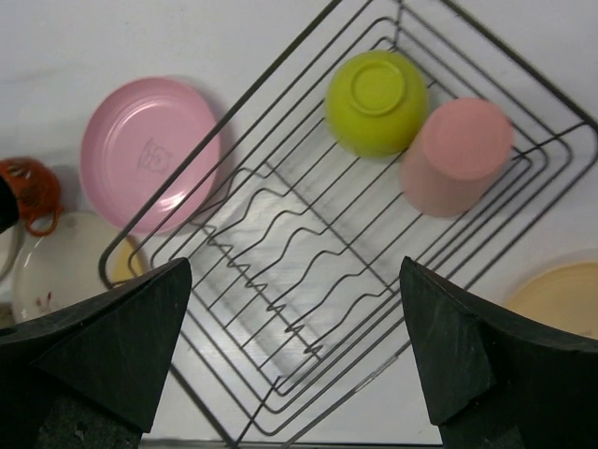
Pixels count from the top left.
**If the gripper slid straight sideways into the cup, which side of the cup, as the camera sees it, would not take the hit, right or left?**
Left

**To push the cup off the farther of the photo's left and right edges, which side of it do I poke, left or right?**
Left

